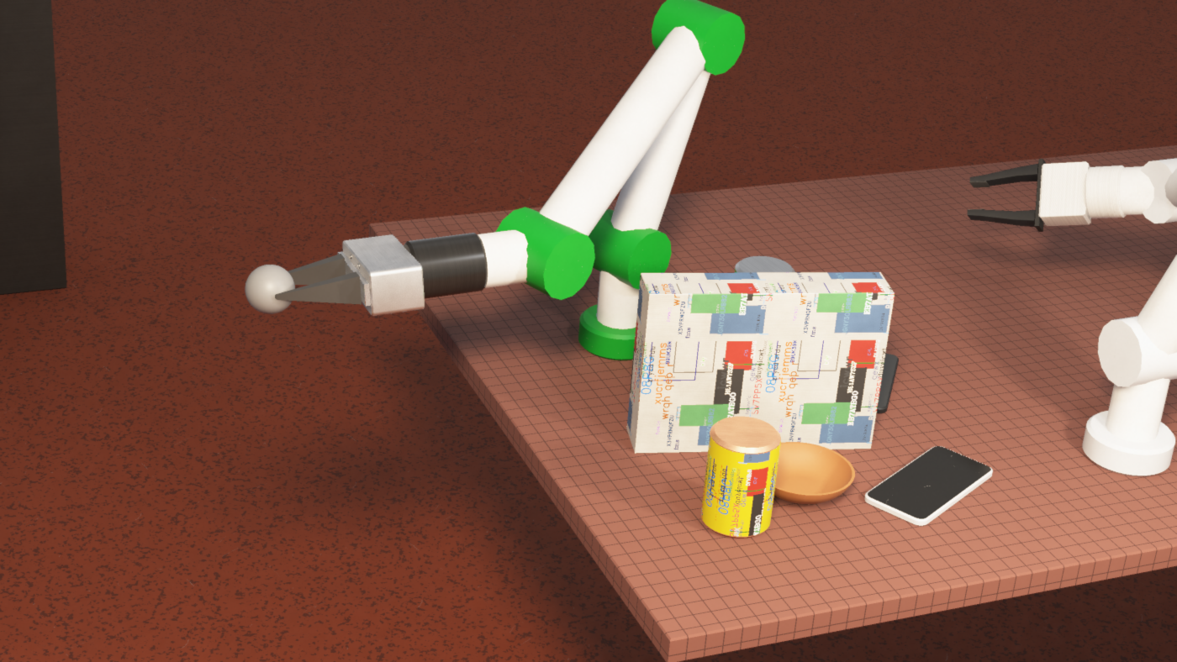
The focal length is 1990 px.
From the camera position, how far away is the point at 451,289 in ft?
6.770

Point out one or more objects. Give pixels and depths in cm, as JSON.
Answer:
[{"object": "can", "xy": [740, 476], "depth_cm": 204.6}, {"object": "bowl", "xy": [811, 473], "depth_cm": 220.4}]

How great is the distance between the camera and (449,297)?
8.358ft

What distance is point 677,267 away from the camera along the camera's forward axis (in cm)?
267.8

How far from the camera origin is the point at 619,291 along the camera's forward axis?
2402mm

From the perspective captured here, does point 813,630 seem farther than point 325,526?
No

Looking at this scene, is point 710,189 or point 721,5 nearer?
point 710,189

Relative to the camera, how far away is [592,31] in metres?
5.965

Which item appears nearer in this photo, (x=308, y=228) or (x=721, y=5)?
(x=308, y=228)

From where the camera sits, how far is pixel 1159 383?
2226mm

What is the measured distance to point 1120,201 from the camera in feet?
7.903

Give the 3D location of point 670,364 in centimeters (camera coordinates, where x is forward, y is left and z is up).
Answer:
(218.1, -9.0, -3.6)

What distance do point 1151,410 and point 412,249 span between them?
856 mm

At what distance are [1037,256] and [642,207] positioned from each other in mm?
711

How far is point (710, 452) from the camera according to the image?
2063mm

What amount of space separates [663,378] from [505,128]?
10.106ft

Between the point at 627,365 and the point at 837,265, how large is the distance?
444mm

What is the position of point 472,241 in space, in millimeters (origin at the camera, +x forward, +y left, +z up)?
(2067, 120, 93)
